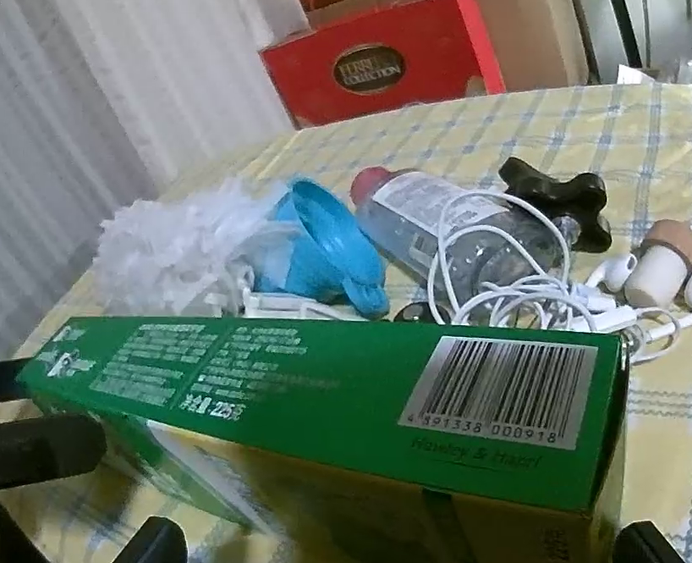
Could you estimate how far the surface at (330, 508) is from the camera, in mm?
106 mm

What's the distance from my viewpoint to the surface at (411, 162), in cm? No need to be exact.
33 cm

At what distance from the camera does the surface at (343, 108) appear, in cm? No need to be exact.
77 cm

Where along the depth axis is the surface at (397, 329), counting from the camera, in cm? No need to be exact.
11 cm

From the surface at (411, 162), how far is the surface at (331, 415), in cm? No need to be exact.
26 cm

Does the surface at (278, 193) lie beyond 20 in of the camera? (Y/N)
N

